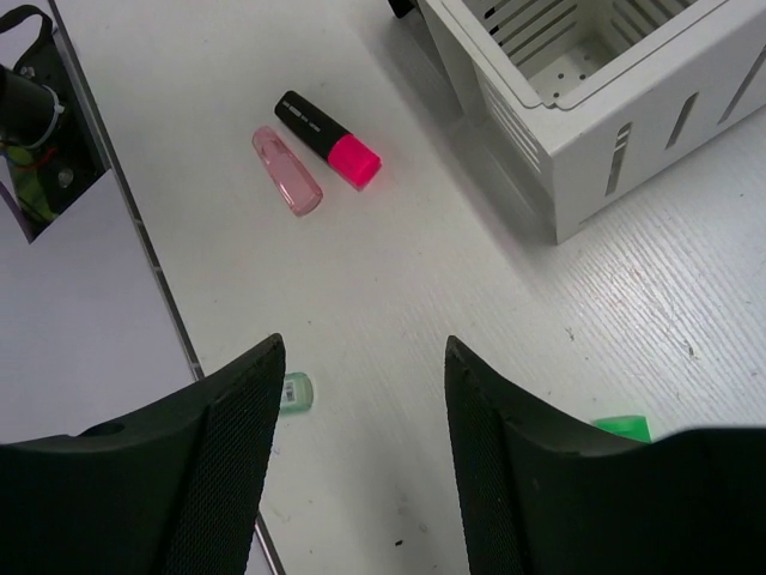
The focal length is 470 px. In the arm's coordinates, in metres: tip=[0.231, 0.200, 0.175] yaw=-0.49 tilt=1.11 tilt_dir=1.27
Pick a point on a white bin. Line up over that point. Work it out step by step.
White bin: pixel (596, 92)
Going straight down, the gripper lands at: (463, 367)
Gap right in the picture: about 0.077 m
Gap up in the picture: about 0.092 m
Picture right, in the arm's axes = (cos(yaw), sin(yaw)) = (cos(-0.49), sin(-0.49)) = (0.882, -0.471)
Picture up, in the arm's axes = (-sin(yaw), cos(yaw)) = (0.471, 0.882)
Move = gap right * picture right + gap up * picture up = 0.077 * (0.882, -0.471) + 0.092 * (0.471, 0.882) = (0.111, 0.045) m
Target = tip + move = (0.231, 0.200) + (0.111, 0.045) = (0.342, 0.245) m
Length of the move = sqrt(0.111^2 + 0.045^2) = 0.120 m
Lined up before the move (within 0.02 m)? 0.120 >= 0.02, so no
